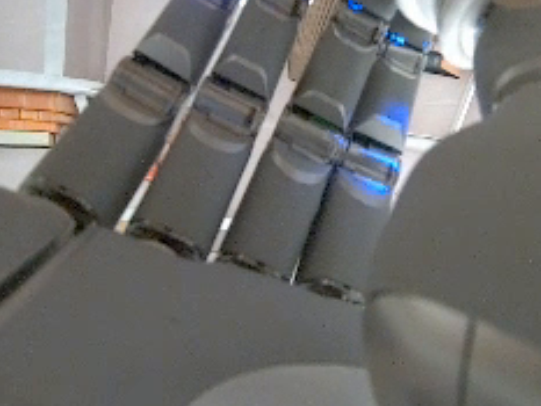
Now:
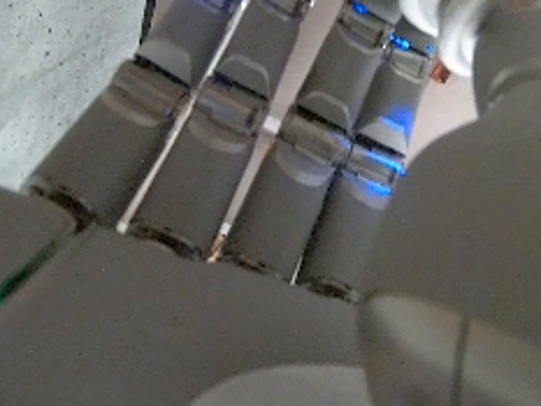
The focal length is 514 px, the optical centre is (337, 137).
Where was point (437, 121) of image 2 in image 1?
[148, 19]
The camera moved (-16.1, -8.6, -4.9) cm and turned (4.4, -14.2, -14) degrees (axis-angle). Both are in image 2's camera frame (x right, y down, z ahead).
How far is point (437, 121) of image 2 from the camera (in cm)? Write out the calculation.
Match in image 1: (148, 19)
Lens distortion: small, but non-square pixels can throw off triangulation
Depth by eye ≈ 65.5 cm
